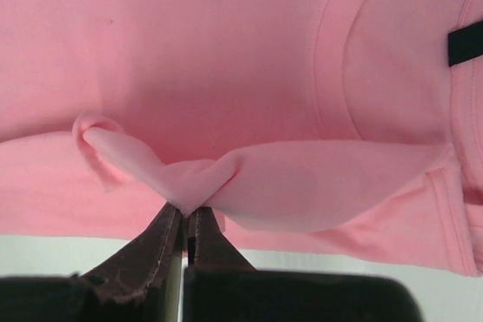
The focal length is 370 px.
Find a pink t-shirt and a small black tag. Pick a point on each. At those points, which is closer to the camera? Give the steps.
Pink t-shirt: pixel (66, 91), depth ~ 26.1 cm
Small black tag: pixel (473, 41), depth ~ 18.1 cm
Comparison: 18.1 < 26.1
Closer to the camera: small black tag
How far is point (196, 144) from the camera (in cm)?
24.6
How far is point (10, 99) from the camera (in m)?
0.278
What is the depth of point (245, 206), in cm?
16.0
